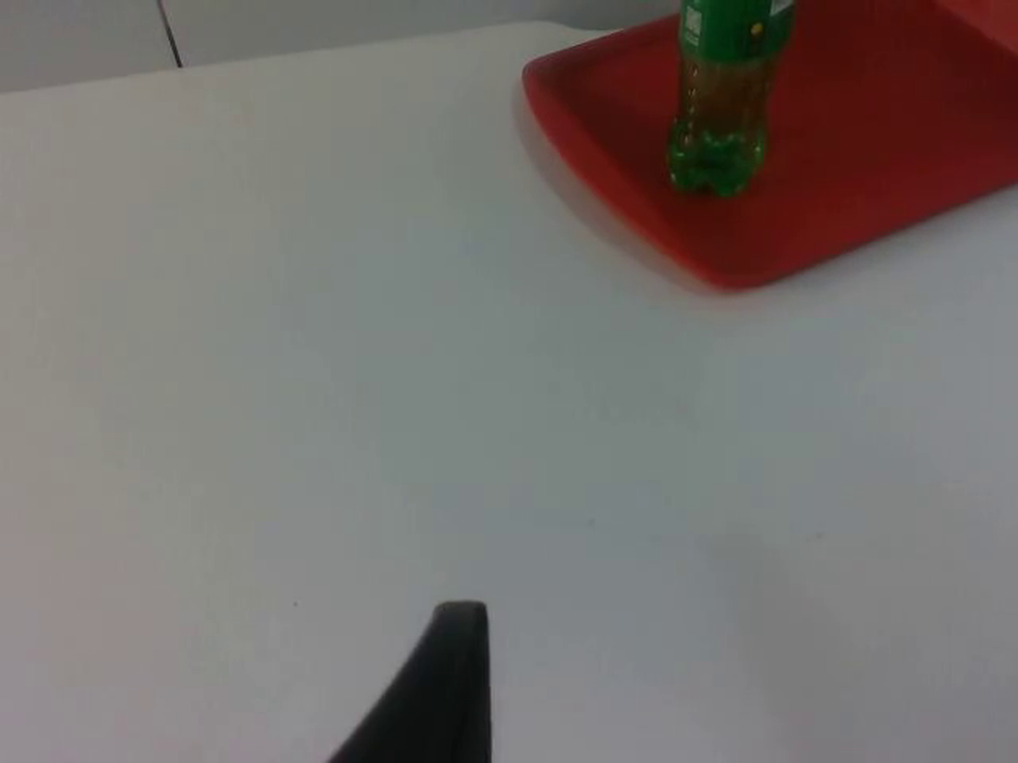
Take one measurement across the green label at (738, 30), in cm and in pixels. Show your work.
Actual size: about 5.8 cm
Endpoints: (679, 30), (789, 30)
Size in the image = 789 - 679 = 110 px
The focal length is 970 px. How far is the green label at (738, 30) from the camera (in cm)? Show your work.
Distance from the camera = focal length * actual size / size in the image = 970 * 5.8 / 110 = 51.1 cm
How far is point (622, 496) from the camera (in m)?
0.475
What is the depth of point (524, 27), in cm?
74.9
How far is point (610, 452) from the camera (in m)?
0.492
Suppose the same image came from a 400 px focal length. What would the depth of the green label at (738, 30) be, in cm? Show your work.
Distance from the camera = focal length * actual size / size in the image = 400 * 5.8 / 110 = 21.1 cm
